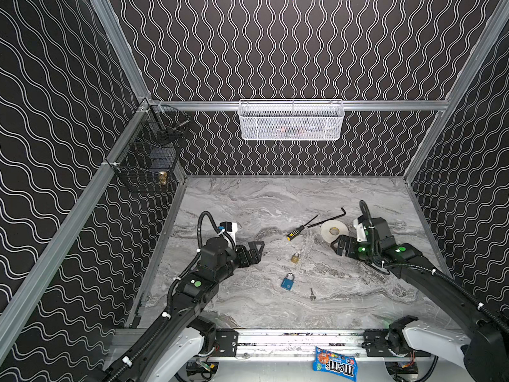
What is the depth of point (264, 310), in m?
0.826
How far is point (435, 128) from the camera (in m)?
1.006
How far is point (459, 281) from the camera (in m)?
0.890
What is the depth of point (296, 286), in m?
0.875
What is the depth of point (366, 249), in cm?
70.0
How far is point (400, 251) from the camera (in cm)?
59.5
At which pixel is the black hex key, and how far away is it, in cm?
(342, 209), 109.7 cm
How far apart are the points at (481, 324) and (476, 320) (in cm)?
0.9
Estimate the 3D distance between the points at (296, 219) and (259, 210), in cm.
17.7
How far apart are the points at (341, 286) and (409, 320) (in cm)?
25.1
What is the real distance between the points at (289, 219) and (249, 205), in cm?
20.0
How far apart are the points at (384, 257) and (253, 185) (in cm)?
74.5
